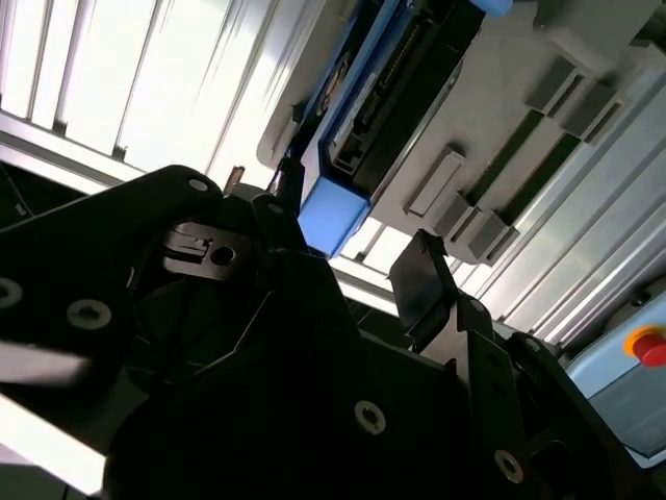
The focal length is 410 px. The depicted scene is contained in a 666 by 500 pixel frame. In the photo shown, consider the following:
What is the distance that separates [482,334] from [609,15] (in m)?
0.114

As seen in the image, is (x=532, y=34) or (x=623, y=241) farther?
(x=623, y=241)

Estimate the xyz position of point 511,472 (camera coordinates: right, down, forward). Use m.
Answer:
(0.029, 0.037, 0.066)

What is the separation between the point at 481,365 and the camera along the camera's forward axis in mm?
89

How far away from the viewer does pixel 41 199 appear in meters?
1.118

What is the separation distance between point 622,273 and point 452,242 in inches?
7.49

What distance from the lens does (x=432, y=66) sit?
128 millimetres

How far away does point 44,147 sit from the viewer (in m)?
0.282

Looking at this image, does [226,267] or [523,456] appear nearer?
[523,456]

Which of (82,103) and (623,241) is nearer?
(82,103)

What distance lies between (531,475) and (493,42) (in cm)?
26.8

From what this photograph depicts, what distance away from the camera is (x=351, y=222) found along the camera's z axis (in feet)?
0.493

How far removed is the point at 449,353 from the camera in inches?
4.03

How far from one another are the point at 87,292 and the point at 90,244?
0.012 m

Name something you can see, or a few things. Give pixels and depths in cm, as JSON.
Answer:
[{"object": "holder", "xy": [489, 116], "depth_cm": 28.5}, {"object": "disk", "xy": [335, 214], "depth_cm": 14.8}]

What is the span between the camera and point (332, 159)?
0.470ft

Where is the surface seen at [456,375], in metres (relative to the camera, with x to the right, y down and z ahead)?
(0.028, 0.028, 0.091)

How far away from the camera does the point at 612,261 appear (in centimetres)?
36.8
